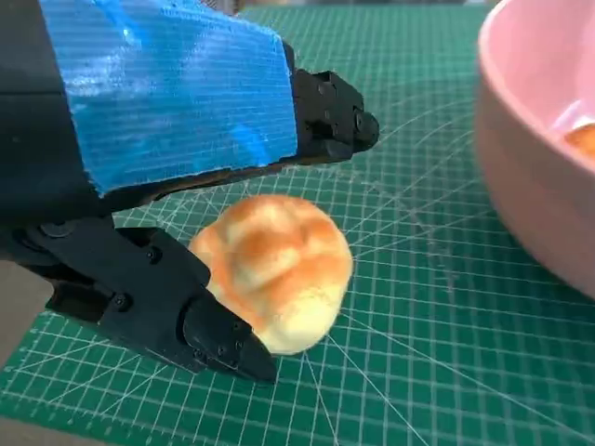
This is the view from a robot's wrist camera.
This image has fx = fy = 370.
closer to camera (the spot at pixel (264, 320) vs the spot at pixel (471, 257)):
spot at pixel (264, 320)
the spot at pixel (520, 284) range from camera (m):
0.177
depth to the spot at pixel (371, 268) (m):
0.190
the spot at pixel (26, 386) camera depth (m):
0.167
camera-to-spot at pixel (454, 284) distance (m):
0.180
